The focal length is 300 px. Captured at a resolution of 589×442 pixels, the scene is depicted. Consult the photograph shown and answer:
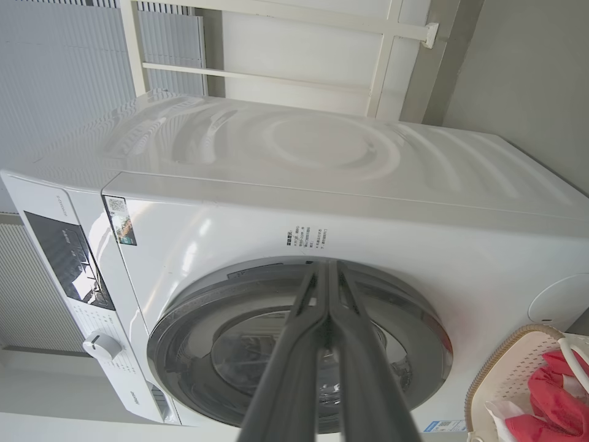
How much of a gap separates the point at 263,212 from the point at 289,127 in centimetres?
30.5

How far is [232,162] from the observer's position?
0.445 meters

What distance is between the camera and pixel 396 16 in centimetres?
108.1

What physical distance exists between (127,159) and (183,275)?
173 mm

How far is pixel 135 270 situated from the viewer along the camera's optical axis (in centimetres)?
41.9

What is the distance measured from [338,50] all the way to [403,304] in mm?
1119

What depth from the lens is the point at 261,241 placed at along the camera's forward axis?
0.386 meters

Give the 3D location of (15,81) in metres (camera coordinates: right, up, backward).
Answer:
(-1.098, 0.547, -1.265)

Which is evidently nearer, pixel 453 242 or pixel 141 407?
pixel 453 242

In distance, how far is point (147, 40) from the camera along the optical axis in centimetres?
120.1

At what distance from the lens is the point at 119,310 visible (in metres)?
0.462

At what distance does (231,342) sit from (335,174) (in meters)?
0.332

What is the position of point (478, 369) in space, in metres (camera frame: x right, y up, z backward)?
(0.345, -0.279, -0.516)

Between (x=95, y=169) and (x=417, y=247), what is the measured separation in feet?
1.369

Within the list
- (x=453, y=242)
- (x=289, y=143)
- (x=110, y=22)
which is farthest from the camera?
(x=110, y=22)

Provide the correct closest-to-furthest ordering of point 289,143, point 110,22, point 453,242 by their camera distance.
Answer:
1. point 453,242
2. point 289,143
3. point 110,22

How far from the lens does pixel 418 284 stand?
1.338ft

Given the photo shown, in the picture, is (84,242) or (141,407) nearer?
(84,242)

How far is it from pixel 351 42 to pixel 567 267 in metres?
1.099

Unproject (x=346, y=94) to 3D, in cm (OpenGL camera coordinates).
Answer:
(21.8, 52.1, -128.0)

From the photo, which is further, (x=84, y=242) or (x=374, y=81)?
(x=374, y=81)

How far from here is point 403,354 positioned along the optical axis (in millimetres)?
439

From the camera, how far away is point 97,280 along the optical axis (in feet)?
1.415
